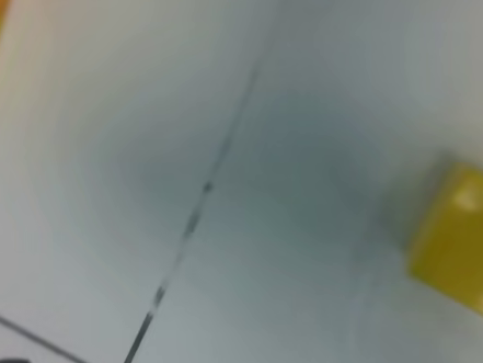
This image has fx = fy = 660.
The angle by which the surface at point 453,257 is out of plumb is 85°.
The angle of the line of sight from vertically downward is 18°.
